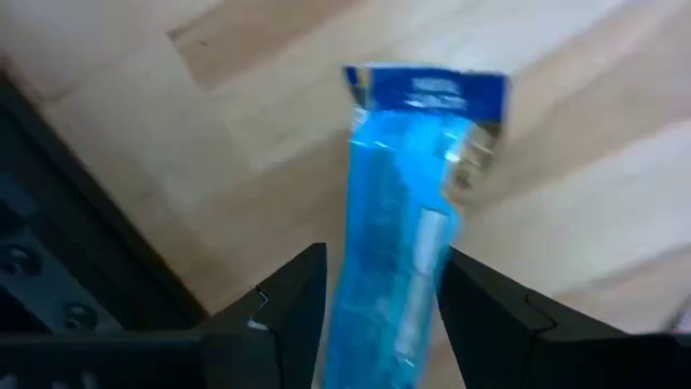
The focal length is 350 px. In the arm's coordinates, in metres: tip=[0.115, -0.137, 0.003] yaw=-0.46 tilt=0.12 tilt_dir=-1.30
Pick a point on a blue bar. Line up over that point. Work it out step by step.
Blue bar: pixel (405, 231)
Going straight down, the gripper lands at: (380, 259)
Gap right in the image ≈ 0.004 m
Gap up in the image ≈ 0.017 m
Image right, in the arm's axes = (cos(yaw), sin(yaw)) = (cos(-0.46), sin(-0.46)) = (0.896, -0.444)
Image up, in the arm's axes = (-sin(yaw), cos(yaw)) = (0.444, 0.896)
Move = gap right · image right + gap up · image up = 0.004 · (0.896, -0.444) + 0.017 · (0.444, 0.896) = (0.011, 0.013) m
Goal = tip + move = (0.115, -0.137) + (0.011, 0.013) = (0.126, -0.124) m
Length of the move = √(0.011² + 0.013²) = 0.017 m
Lined up already (within 0.02 m)? 0.017 < 0.02, so yes
